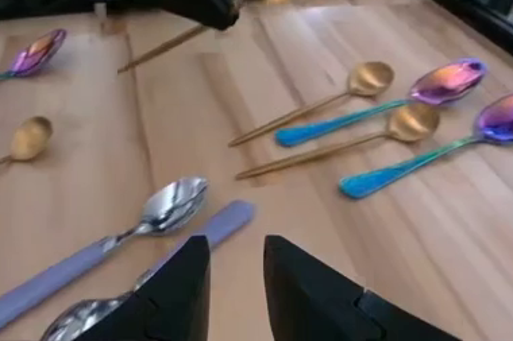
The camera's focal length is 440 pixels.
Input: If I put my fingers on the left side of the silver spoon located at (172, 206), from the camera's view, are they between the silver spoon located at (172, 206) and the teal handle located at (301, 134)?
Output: No
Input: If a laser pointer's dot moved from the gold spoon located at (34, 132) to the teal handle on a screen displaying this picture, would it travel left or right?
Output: Right
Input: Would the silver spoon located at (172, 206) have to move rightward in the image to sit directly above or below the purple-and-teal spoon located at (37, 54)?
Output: No
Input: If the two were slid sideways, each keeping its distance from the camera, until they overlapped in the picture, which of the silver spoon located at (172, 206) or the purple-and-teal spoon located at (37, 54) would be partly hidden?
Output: The purple-and-teal spoon
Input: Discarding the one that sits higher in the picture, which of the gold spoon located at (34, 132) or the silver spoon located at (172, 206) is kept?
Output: The silver spoon
